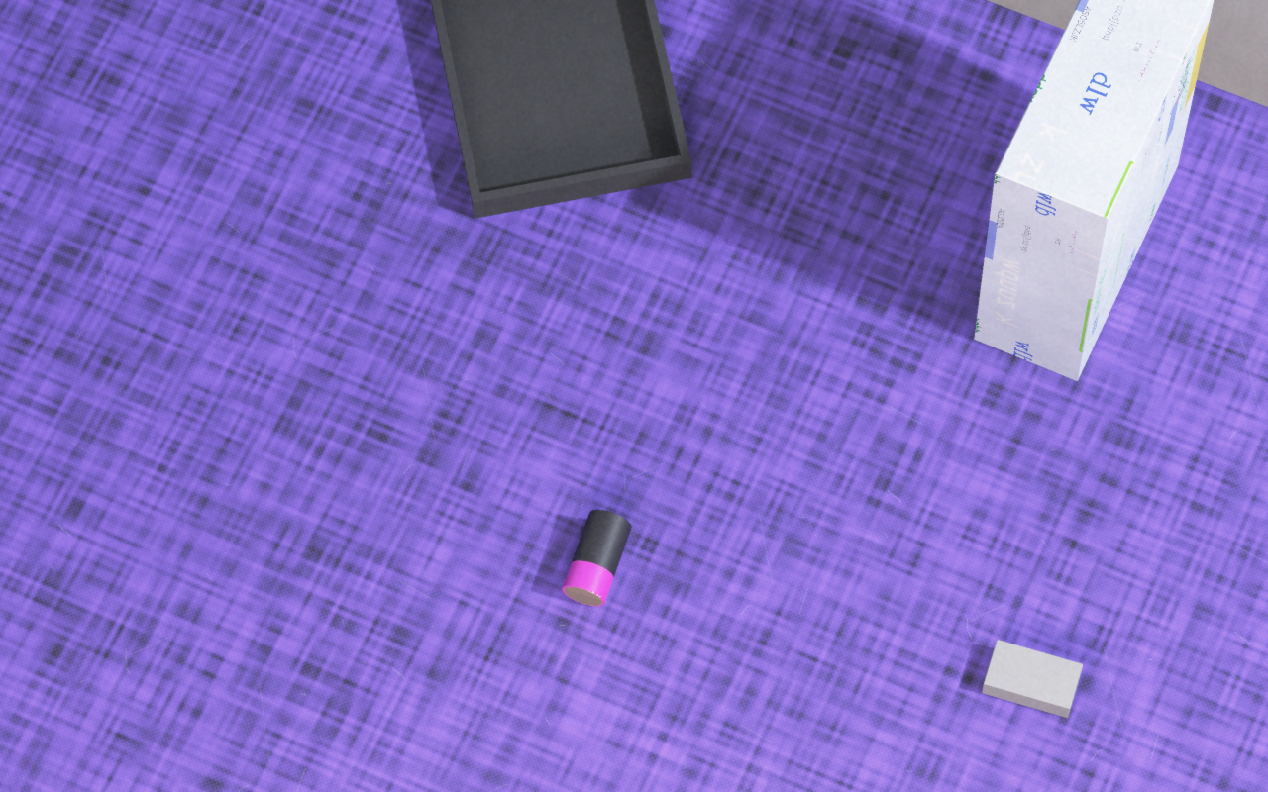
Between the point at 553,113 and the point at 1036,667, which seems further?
the point at 553,113

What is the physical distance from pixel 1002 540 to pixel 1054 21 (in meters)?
0.505

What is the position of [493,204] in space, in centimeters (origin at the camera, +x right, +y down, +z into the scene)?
(-8.4, -11.5, 239.6)

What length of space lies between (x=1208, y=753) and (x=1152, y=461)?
181mm

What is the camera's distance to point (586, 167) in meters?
2.417

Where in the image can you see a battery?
(596, 557)

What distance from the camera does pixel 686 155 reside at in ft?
7.867

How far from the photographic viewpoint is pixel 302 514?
7.652 ft

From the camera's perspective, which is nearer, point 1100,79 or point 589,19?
point 1100,79

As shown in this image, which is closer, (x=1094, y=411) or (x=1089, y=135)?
(x=1089, y=135)

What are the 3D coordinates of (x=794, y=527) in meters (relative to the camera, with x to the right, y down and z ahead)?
(0.094, 0.076, 2.321)

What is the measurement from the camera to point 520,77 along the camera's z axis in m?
2.444

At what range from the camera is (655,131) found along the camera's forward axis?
2.426 meters

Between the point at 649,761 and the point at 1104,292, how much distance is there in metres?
0.375

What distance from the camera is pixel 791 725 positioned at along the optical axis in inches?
89.45

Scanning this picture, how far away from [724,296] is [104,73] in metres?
0.410

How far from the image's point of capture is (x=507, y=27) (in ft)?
8.065

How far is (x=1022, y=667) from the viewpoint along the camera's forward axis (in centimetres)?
226.6
